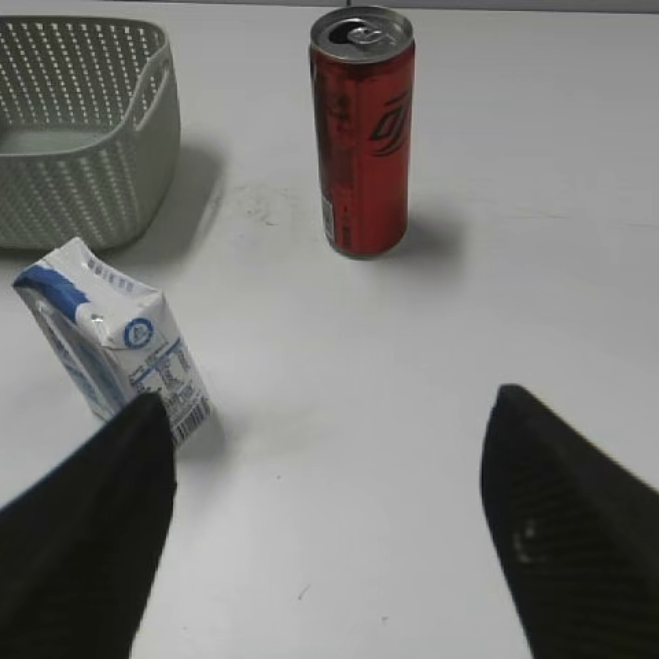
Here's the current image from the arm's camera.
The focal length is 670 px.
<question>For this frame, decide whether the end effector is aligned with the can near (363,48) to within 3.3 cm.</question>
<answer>No.</answer>
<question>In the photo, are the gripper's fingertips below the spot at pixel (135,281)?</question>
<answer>Yes.</answer>
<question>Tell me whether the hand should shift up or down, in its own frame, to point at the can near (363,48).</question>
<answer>Up.</answer>
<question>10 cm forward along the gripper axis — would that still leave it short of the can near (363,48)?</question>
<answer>Yes.</answer>
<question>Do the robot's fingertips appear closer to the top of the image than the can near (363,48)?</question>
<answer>No.</answer>
